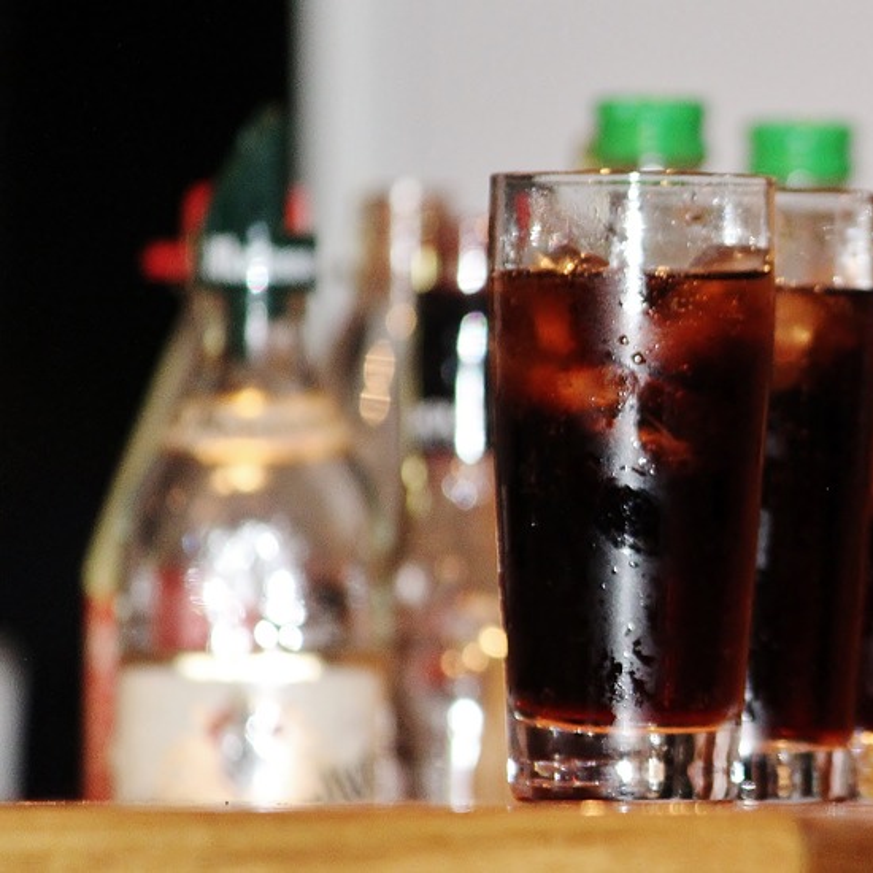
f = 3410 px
the drinking glass at pixel (627, 473) aperture needed ... 6 centimetres
the green bottle cap at pixel (254, 216) tip-to-tip length ... 6 centimetres
approx. length of the drinking glass at pixel (627, 473) ... 14 centimetres
estimated width of the green bottle cap at pixel (254, 216) ... 3 centimetres
depth to the green bottle cap at pixel (254, 216) ... 106 centimetres
